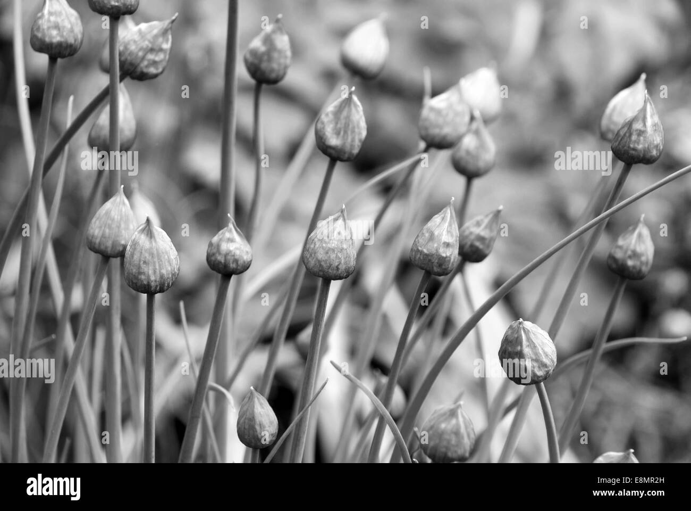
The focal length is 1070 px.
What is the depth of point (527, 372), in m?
0.193
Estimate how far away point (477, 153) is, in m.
0.244
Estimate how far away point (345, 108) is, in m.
0.213
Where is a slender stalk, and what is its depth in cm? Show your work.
Location: (292, 290)
Opposite edges: (261, 394), (331, 161)
Apparent span = sqrt((331 - 261)**2 + (394 - 161)**2) = 243 px
Real span ~ 5.3 cm
Depth = focal length * real span / apparent span = 1070 * 5.3 / 243 = 23.3 cm
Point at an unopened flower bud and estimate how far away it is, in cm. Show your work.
Location: (437, 244)
Opposite edges: (429, 272), (452, 198)
Apparent span = sqrt((452 - 429)**2 + (272 - 198)**2) = 77 px
Real span ~ 1.4 cm
Depth = focal length * real span / apparent span = 1070 * 1.4 / 77 = 19.5 cm
